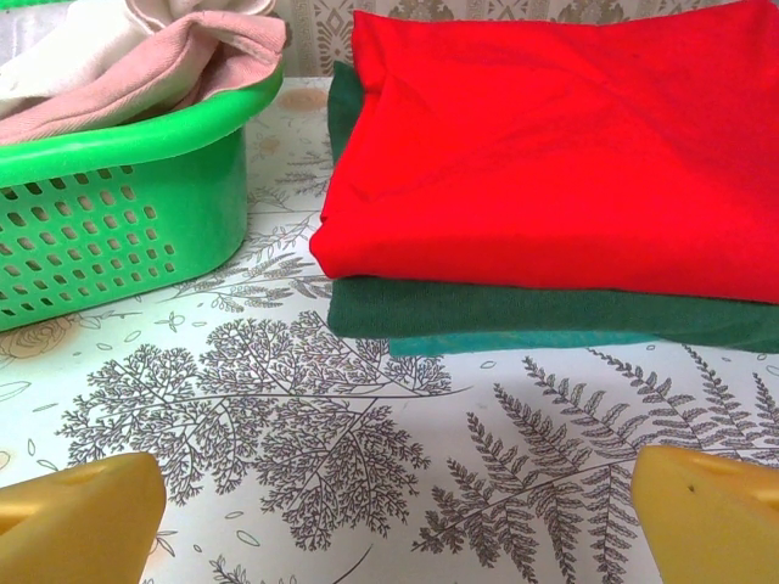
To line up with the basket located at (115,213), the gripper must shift left.
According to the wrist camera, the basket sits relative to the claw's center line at 0.9 inches up.
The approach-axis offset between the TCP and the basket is 4.2 inches.
